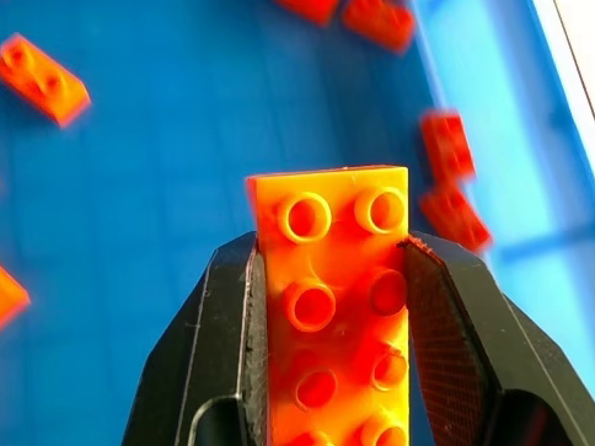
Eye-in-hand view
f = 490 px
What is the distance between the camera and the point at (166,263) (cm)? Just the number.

17.6

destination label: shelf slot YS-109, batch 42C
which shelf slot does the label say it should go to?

slot YS-109

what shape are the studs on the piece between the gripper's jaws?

they're round, like short hollow cylinders.

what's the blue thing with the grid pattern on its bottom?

it looks like a blue plastic bin or tray.

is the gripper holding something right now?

yes, it is

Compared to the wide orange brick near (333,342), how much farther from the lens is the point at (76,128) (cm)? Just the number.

8.5

